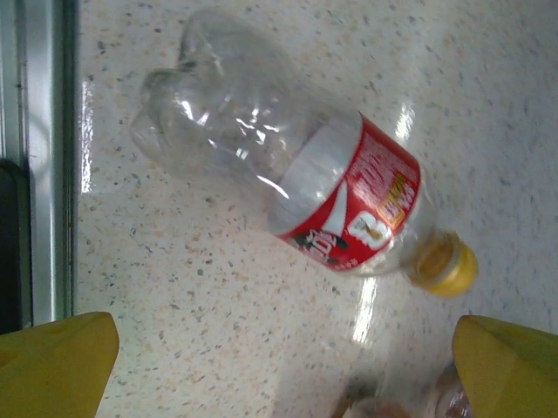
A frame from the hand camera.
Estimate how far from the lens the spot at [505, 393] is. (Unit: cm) 7.3
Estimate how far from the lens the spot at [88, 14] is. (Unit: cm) 13.9
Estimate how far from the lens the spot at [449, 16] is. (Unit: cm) 16.8
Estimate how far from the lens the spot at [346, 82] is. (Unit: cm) 16.6
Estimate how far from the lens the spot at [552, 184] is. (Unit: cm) 20.5
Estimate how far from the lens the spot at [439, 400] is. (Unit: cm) 22.0
